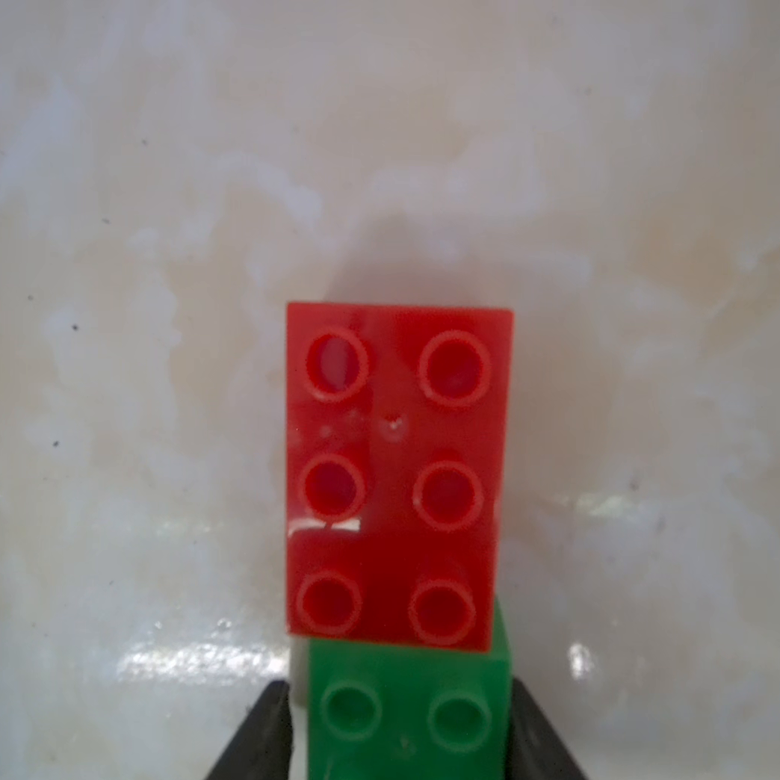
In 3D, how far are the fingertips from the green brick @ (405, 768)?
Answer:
1.8 cm
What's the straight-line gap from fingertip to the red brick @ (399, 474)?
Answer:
5.2 cm
